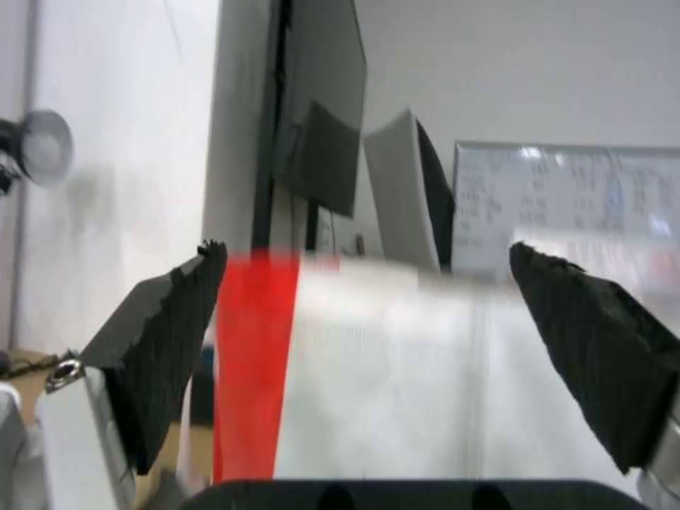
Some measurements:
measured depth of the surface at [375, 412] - 6.1 in
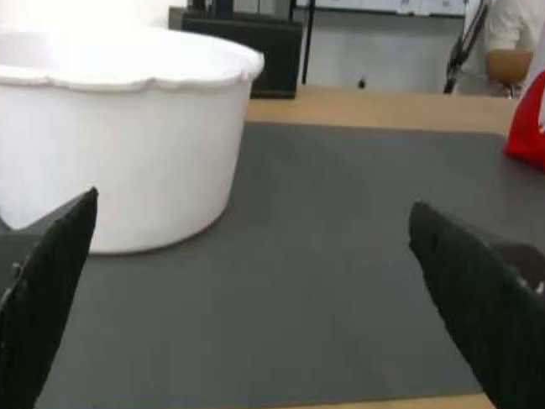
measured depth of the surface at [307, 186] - 15.8 in
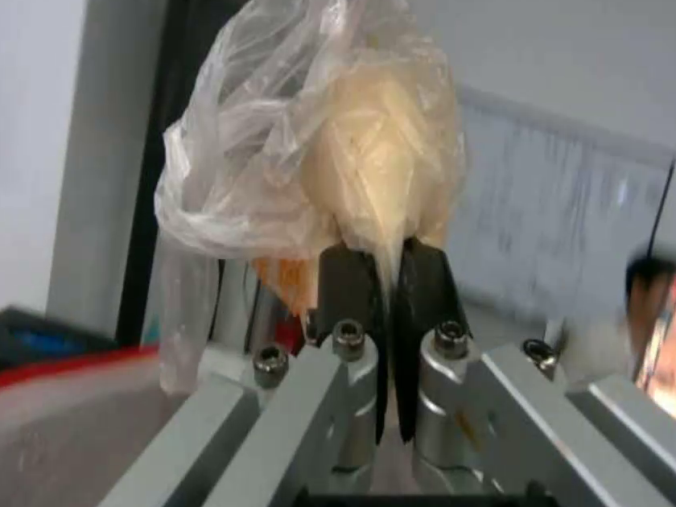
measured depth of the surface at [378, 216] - 4.6 in
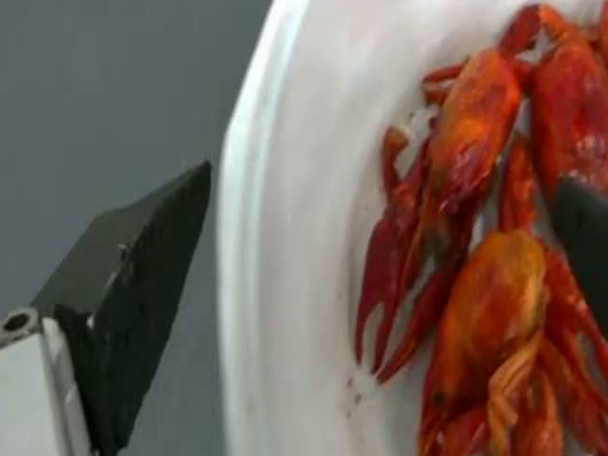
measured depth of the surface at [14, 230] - 8.0 in
